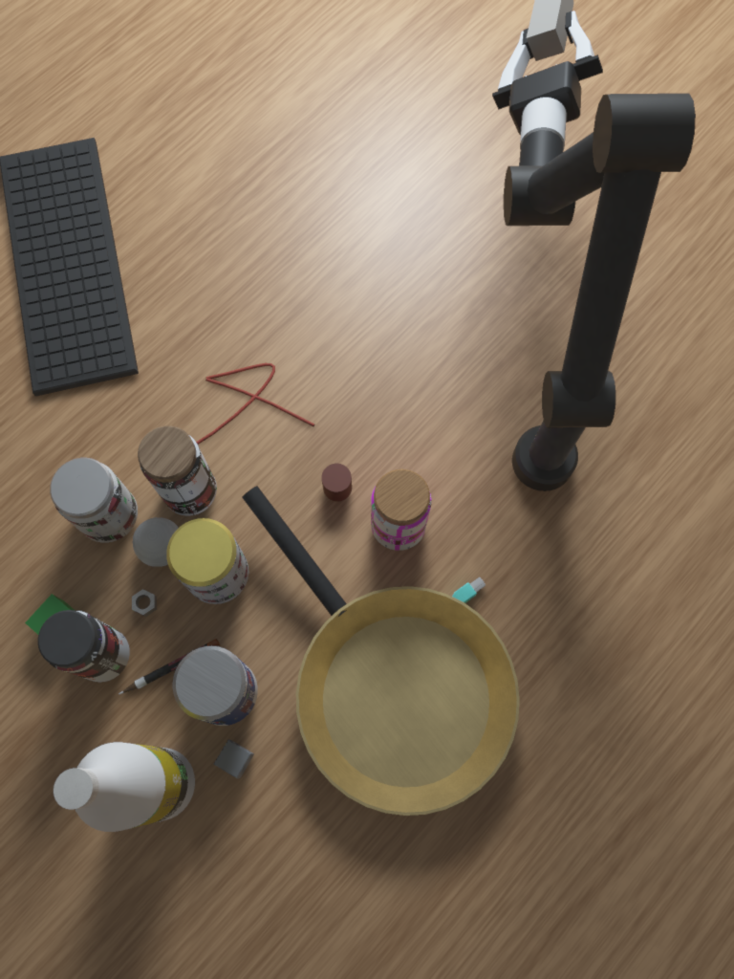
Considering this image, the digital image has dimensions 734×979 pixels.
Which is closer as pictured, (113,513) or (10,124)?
(113,513)

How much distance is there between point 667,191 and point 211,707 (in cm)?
89.0

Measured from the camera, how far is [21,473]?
1082 mm

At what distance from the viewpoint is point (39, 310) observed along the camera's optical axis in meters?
1.131

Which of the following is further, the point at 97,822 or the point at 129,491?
the point at 129,491

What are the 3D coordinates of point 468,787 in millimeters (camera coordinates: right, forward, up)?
(107, 937, -313)

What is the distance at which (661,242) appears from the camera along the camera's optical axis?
3.866 feet

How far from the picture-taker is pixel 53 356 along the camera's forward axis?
1111 millimetres

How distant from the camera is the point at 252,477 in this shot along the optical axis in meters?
1.080

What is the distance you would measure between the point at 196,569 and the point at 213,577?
0.068ft

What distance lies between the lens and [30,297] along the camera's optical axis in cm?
113.6

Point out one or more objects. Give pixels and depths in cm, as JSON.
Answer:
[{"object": "pan", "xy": [399, 690], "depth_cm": 100.0}, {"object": "bottle", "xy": [126, 786], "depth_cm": 76.0}]

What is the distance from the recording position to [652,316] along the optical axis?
1.145 m

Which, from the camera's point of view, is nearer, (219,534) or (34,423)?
(219,534)

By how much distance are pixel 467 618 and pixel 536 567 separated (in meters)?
0.114

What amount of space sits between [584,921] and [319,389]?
2.192 feet

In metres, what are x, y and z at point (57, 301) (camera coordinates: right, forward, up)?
(-0.393, 1.134, 0.239)

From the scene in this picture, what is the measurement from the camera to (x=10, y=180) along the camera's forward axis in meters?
1.191
